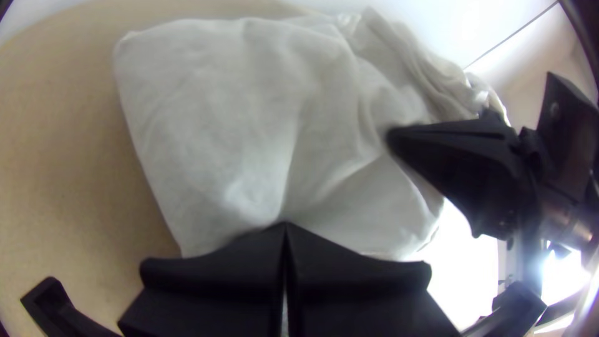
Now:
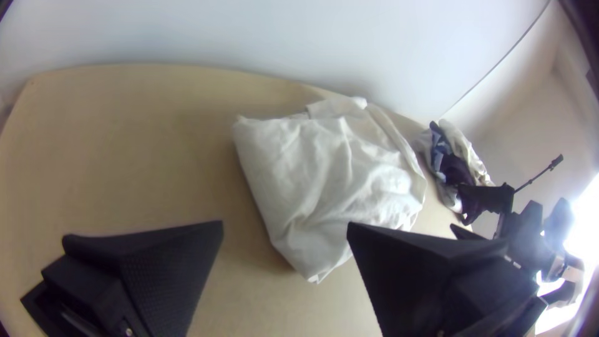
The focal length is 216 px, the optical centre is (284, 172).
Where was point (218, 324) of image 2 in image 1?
out of view
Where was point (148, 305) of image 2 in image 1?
on the gripper
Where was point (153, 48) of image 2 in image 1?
out of view
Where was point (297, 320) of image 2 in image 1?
out of view
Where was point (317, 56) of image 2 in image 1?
out of view
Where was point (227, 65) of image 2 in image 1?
out of view
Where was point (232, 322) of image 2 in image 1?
out of view
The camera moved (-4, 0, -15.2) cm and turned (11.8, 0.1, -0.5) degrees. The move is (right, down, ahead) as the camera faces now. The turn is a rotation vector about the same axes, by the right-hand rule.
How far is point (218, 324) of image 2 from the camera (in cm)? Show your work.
Same point in image 1: out of view, so can't triangulate
Estimated depth ≈ 17.3 cm
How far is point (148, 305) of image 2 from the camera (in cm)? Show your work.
Same point in image 1: it moves with the camera, so can't triangulate
Estimated depth ≈ 4.6 cm
